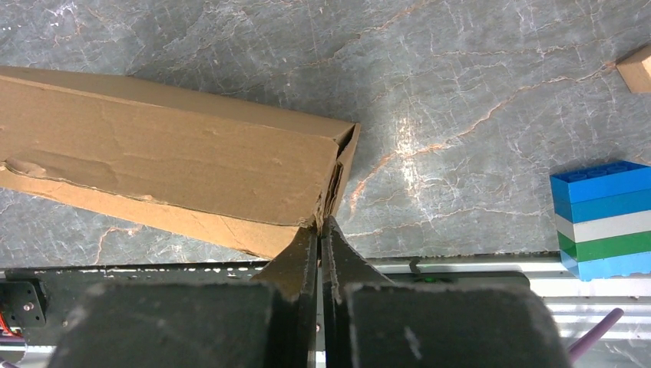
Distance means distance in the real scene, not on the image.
Question: how far away is the point at (466, 149) from the point at (107, 69)
Answer: about 15.4 in

Question: Tell me if the point at (272, 179) is nearer to the camera than 10 in.
Answer: yep

Question: closer one? the point at (475, 70) / the point at (111, 158)
Answer: the point at (111, 158)

Question: Distance of the point at (176, 40) from the lens?
Answer: about 13.5 in

Question: Let me check the distance from the point at (176, 40) to the point at (272, 179).
Answer: about 10.8 in

